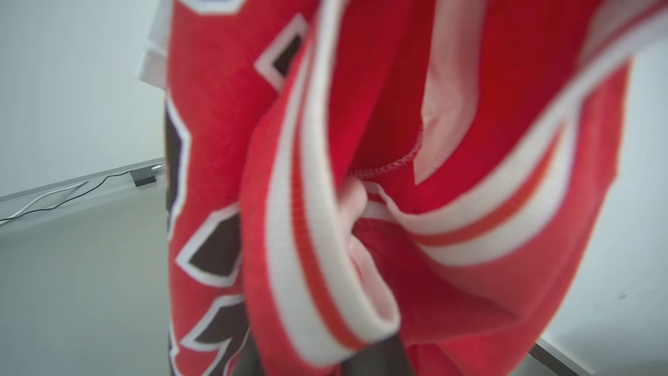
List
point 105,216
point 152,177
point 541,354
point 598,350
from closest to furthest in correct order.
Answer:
point 598,350
point 541,354
point 105,216
point 152,177

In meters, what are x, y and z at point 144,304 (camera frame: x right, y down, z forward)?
(-0.408, 0.206, 0.523)

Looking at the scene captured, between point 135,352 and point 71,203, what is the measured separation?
517 millimetres

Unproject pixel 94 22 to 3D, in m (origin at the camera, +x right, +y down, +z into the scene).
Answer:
(-0.517, -0.399, 0.498)

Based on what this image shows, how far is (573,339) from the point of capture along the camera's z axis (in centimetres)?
49.0

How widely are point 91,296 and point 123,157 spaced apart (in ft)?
1.244

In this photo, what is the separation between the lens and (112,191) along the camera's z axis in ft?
2.444

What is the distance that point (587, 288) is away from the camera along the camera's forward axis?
0.443 m

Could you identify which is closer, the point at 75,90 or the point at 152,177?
the point at 75,90

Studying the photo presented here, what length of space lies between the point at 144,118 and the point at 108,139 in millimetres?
105

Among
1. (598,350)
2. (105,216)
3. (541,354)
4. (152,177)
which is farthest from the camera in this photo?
(152,177)

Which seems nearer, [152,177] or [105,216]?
[105,216]

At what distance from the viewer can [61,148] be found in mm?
583

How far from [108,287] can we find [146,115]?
447mm

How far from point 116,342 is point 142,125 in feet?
1.771

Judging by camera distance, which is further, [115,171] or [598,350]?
[115,171]

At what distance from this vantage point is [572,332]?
0.488 meters

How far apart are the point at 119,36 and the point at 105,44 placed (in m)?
0.036

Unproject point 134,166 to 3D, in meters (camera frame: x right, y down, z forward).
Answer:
(-0.584, -0.122, 0.714)

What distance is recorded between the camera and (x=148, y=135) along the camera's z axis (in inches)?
27.38

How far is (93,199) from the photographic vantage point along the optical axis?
0.704 metres

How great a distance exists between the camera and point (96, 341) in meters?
0.455

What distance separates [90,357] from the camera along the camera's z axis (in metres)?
0.434
